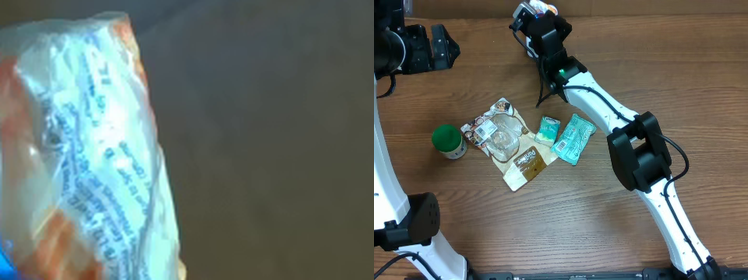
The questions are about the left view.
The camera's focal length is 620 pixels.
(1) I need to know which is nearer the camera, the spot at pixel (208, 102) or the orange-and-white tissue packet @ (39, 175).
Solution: It looks like the orange-and-white tissue packet @ (39, 175) is nearer.
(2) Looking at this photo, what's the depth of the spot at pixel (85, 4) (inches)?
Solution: 8 in.
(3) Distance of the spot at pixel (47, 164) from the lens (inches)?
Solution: About 4 in.
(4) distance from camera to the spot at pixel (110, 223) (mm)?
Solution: About 95 mm.
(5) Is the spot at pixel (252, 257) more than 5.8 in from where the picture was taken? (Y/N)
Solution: Y
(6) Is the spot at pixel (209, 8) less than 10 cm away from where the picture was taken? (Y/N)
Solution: N
